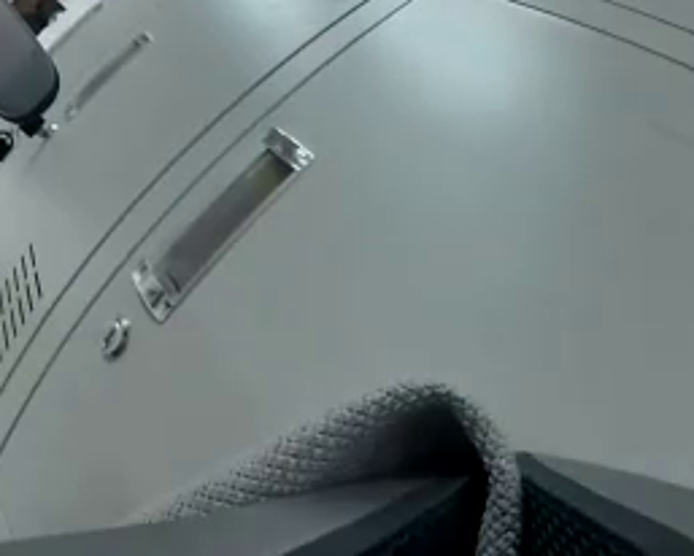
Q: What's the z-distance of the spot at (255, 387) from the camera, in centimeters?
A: 16.5
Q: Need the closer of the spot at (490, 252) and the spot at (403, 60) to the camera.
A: spot at (490, 252)
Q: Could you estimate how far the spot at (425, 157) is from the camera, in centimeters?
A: 17.3
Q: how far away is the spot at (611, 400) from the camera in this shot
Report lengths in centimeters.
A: 10.6
